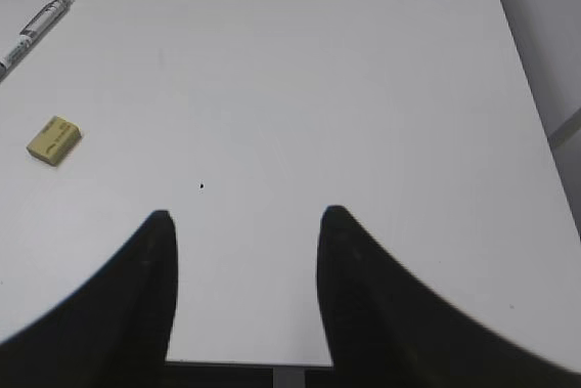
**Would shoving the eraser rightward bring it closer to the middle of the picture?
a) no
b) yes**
b)

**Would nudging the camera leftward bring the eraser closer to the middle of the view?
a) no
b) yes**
b)

